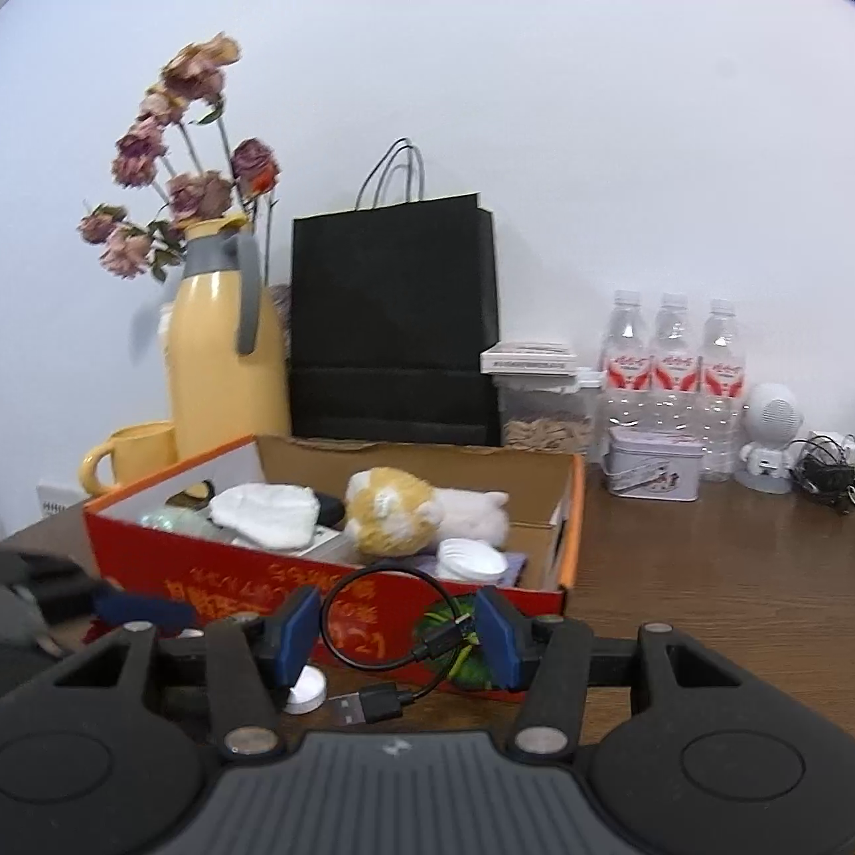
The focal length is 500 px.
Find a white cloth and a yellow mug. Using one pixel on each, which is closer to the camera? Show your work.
White cloth: pixel (264, 514), depth ≈ 32.5 cm
Yellow mug: pixel (131, 457), depth ≈ 52.6 cm
Comparison: 32.5 < 52.6
Answer: white cloth
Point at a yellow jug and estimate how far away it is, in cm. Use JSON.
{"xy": [225, 358], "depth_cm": 48.5}
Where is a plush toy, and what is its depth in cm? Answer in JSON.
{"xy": [397, 511], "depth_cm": 28.7}
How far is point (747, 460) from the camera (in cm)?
51.8
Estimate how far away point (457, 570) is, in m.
0.273
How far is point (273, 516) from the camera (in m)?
0.327
